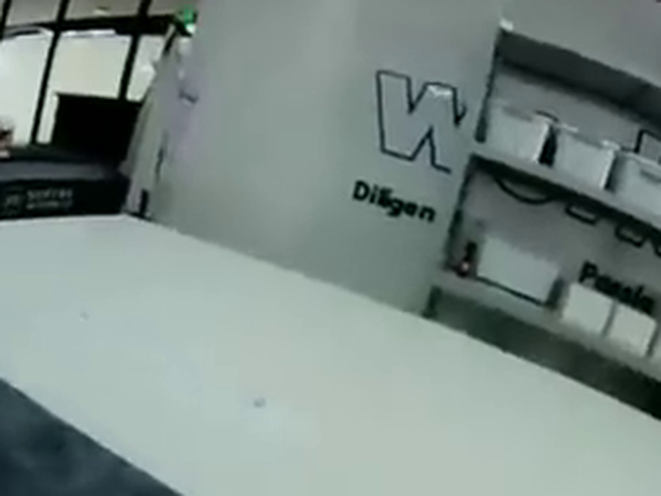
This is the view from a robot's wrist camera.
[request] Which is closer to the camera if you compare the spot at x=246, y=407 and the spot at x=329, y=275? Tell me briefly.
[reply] Looks like the spot at x=246, y=407.
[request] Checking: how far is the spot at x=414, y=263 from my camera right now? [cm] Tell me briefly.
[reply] Close to 267 centimeters.
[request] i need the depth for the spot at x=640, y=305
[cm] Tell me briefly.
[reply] The camera is 232 centimeters from the spot at x=640, y=305.
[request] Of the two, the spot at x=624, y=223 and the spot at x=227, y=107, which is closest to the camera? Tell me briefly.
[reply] The closer one is the spot at x=624, y=223.
